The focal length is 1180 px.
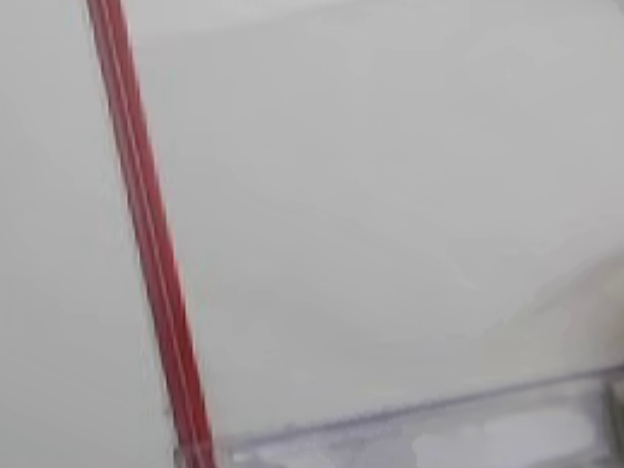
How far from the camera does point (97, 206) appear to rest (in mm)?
367

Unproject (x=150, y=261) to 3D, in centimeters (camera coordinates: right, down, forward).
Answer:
(-5.0, 0.9, 36.6)

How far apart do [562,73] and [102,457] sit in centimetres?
18.5

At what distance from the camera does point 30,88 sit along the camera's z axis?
36.7 cm

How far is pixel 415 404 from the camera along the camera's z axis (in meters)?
0.36

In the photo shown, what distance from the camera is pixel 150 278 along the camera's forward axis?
1.201 ft

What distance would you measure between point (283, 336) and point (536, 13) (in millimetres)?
125

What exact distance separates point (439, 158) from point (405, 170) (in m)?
0.01

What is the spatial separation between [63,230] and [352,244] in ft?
0.30

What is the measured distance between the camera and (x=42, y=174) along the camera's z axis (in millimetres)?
367

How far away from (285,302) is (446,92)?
0.08 meters

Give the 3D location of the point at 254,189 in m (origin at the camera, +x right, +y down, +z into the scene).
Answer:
(-0.018, -0.014, 0.365)

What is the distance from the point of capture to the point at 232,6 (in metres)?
0.36

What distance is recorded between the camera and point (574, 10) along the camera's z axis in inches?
14.20

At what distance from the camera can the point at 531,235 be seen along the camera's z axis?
14.23 inches

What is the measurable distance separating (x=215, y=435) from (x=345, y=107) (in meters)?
0.11

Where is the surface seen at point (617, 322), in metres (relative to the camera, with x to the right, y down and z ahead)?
(0.093, 0.027, 0.360)

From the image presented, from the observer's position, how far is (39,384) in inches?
14.47
